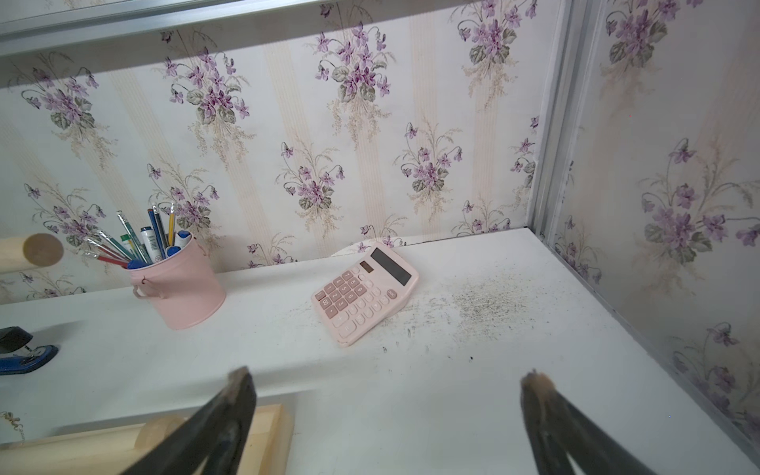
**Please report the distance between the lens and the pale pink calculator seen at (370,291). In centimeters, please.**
Approx. 40.6 centimeters

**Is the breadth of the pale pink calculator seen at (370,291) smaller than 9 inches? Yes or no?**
Yes

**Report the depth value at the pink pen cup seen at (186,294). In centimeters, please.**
Approx. 40.3 centimeters

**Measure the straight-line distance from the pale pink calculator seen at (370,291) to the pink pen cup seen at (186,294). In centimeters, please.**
Approx. 28.0 centimeters

